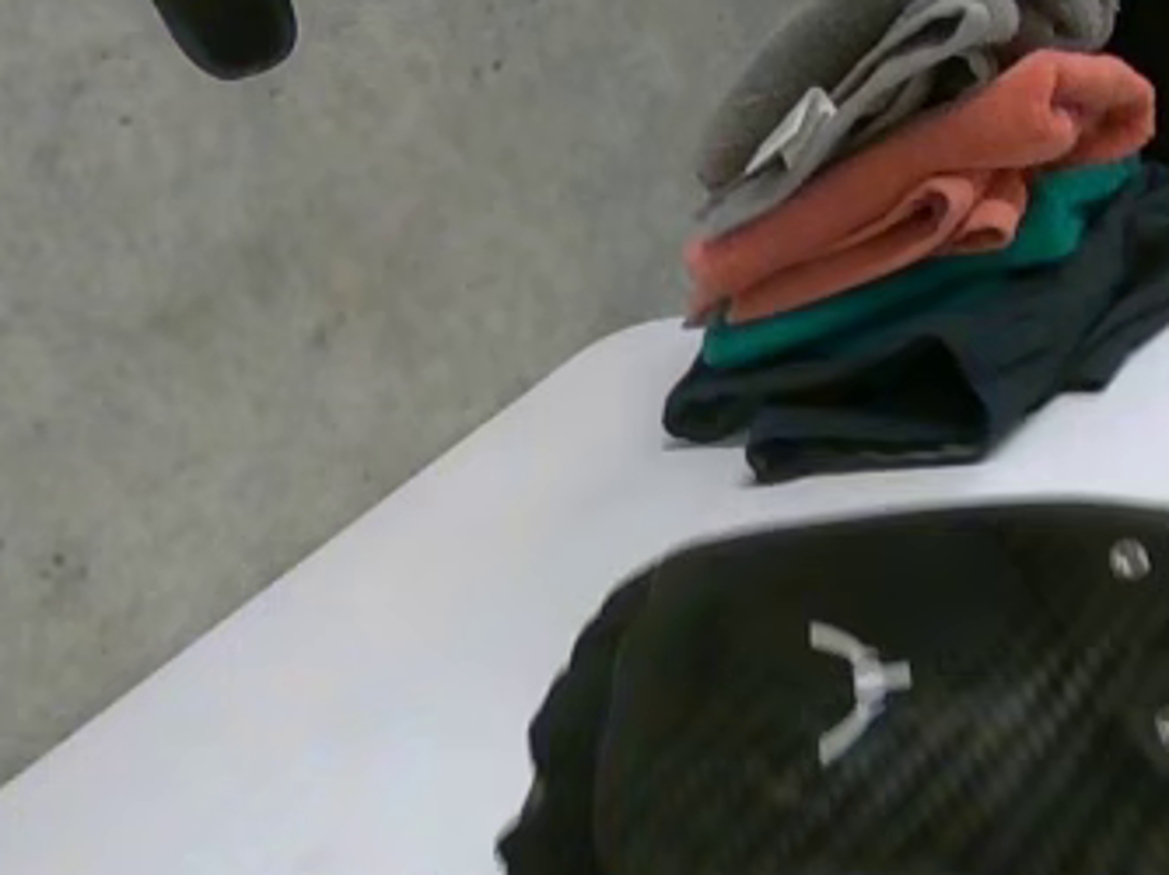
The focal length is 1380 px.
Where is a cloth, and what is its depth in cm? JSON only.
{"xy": [932, 190], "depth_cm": 61.1}
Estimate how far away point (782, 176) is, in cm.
64.1
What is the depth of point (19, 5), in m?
0.690
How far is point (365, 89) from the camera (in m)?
0.868
